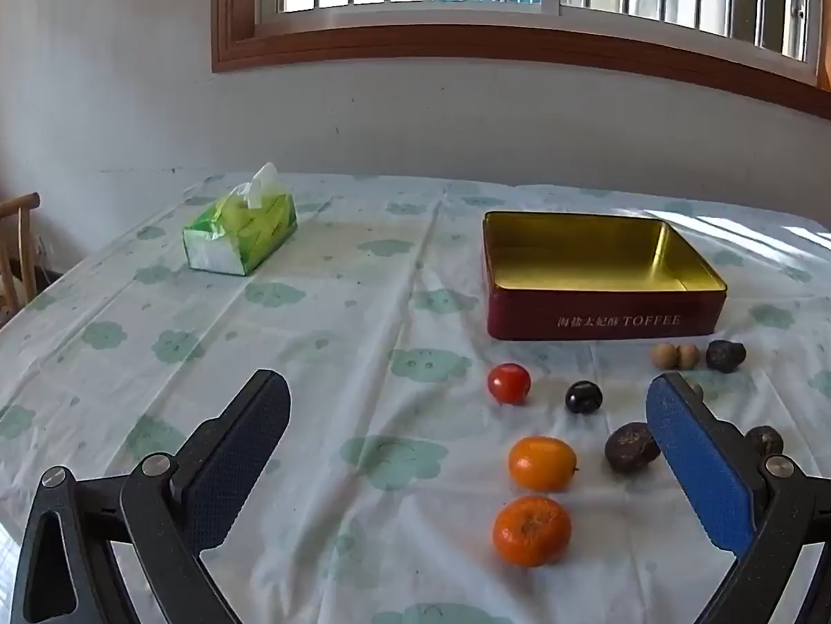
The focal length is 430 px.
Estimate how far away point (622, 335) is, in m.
0.367
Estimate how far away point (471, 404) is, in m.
0.297
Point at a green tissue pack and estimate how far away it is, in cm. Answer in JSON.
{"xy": [247, 222], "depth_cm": 44.9}
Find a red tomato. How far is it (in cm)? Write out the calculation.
Location: (508, 381)
Opposite edges: (487, 383), (530, 383)
Apparent size = 530 - 487 = 43 px
Physical size ≈ 3.1 cm
Distance from the camera = focal length · physical size / apparent size = 430 · 3.1 / 43 = 31.0 cm
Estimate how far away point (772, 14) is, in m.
0.795
